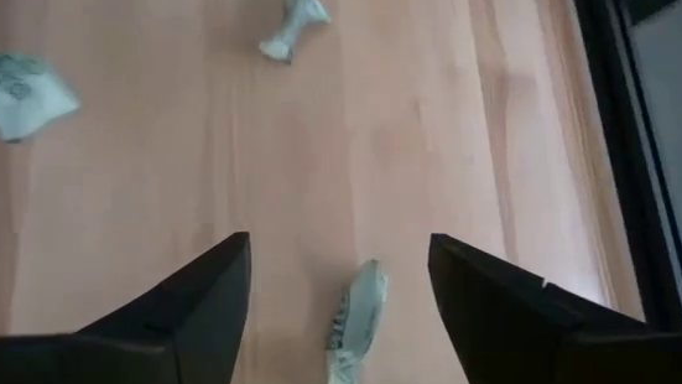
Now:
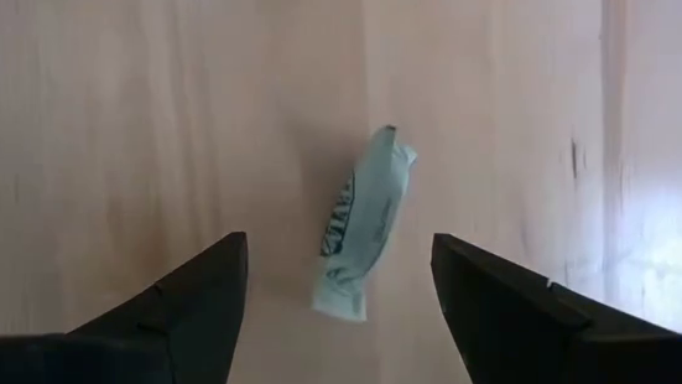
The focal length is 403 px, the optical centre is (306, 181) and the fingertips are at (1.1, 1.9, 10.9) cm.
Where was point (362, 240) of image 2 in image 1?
[356, 339]
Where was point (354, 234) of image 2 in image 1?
[350, 335]
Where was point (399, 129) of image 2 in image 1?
[380, 261]
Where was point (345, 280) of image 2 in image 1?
[346, 367]
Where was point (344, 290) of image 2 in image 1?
[344, 376]
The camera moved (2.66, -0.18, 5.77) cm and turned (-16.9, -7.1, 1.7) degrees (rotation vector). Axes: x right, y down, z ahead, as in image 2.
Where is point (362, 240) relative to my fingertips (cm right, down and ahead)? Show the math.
Same point in image 1: (356, 339)
Lens distortion: small
With the camera's turn undone = (356, 339) rotated by (16.9, 7.1, -1.7) degrees = (406, 213)
Shift in x = 406 - 362 = 44 px
Pixels from centre = 406 - 306 = 100 px
Depth = (focal length × move right - pixels from centre × move ahead) / shift = (403 × 2.66 - 100 × 5.77) / 44 = (1071.98 - 577) / 44 = 494.98 / 44 = 11.2 cm
Right of the camera = (x - centre x) × depth / focal length = (362 - 306) × 11.2 / 403 = 1.6 cm
Down from the camera = (y - centre y) × depth / focal length = (240 - 181) × 11.2 / 403 = 1.6 cm
Offset = (right, down, depth) - fingertips = (1.6, 1.6, 11.2) - (1.1, 1.9, 10.9) = (0.5, -0.3, 0.3) cm
Between the fingers? yes
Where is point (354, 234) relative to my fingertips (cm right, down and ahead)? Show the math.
Same point in image 1: (350, 335)
Lens distortion: small
With the camera's turn undone = (350, 335) rotated by (16.9, 7.1, -1.7) degrees = (400, 209)
Shift in x = 400 - 354 = 46 px
Pixels from centre = 400 - 306 = 94 px
Depth = (focal length × move right - pixels from centre × move ahead) / shift = (403 × 2.66 - 94 × 5.77) / 46 = (1071.98 - 542.38) / 46 = 529.6 / 46 = 11.5 cm
Right of the camera = (x - centre x) × depth / focal length = (354 - 306) × 11.5 / 403 = 1.4 cm
Down from the camera = (y - centre y) × depth / focal length = (234 - 181) × 11.5 / 403 = 1.5 cm
Offset = (right, down, depth) - fingertips = (1.4, 1.5, 11.5) - (1.1, 1.9, 10.9) = (0.3, -0.4, 0.6) cm
Between the fingers? maybe
